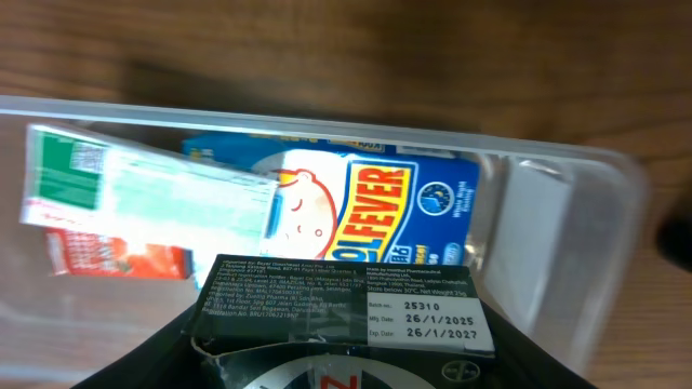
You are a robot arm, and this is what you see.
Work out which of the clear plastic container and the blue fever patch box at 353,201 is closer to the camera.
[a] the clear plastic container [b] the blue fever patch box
[b] the blue fever patch box
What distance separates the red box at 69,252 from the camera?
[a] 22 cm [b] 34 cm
[a] 22 cm
